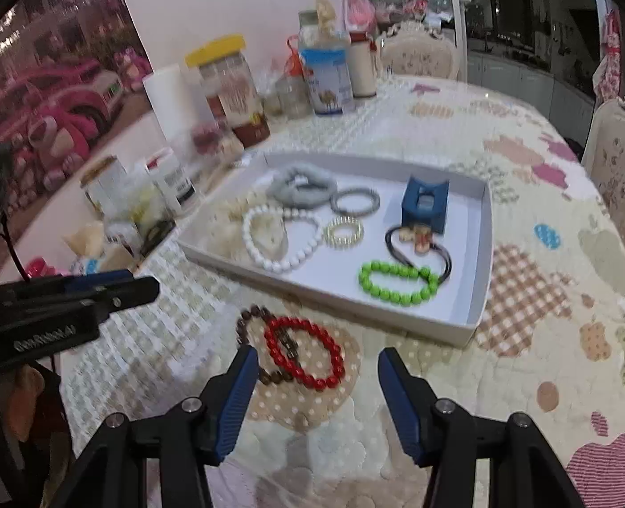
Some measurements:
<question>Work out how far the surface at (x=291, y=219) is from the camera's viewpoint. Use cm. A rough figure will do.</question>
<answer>33</answer>
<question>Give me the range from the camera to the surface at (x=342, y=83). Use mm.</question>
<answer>523</answer>
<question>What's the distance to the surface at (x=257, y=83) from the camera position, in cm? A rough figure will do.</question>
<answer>60</answer>
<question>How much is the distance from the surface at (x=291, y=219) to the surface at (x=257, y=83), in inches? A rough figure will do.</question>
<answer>20</answer>
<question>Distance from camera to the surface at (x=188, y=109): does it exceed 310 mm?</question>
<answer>Yes</answer>
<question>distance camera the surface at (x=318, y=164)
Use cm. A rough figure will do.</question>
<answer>39</answer>
